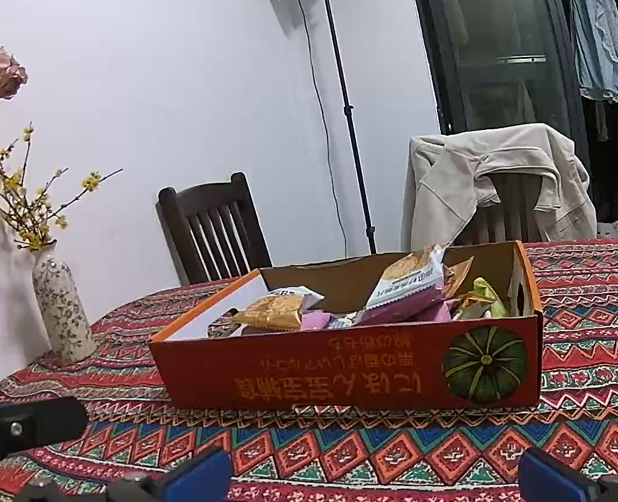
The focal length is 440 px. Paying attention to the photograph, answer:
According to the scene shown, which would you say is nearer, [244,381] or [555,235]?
[244,381]

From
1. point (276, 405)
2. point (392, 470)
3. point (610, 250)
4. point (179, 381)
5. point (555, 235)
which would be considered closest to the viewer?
point (392, 470)

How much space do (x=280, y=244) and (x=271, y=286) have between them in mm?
1033

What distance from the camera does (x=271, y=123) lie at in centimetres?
164.7

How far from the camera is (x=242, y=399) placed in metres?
0.35

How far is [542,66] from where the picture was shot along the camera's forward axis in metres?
1.81

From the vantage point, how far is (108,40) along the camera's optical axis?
3.069 ft

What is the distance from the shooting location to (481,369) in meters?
0.27

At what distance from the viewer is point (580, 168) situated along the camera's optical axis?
1084 millimetres

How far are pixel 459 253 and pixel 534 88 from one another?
6.038 ft

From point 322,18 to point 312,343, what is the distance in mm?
1933

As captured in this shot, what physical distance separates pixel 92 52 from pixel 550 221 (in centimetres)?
127.4

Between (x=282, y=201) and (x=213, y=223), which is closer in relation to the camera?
(x=213, y=223)

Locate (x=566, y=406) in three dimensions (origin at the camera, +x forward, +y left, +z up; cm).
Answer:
(25.1, -17.6, -10.1)

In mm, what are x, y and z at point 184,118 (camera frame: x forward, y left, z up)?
(1203, 361, 391)

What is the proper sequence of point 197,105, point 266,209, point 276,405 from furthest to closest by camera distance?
point 266,209
point 197,105
point 276,405

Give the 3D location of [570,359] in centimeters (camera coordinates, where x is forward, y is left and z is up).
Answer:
(30.9, -21.4, -8.3)

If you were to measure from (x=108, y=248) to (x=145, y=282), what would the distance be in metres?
0.14

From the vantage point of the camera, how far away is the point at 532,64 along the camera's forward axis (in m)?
1.83

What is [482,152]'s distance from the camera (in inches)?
46.91

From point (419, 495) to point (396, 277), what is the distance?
183 millimetres

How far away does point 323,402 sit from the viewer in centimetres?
32.5

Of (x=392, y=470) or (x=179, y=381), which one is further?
(x=179, y=381)
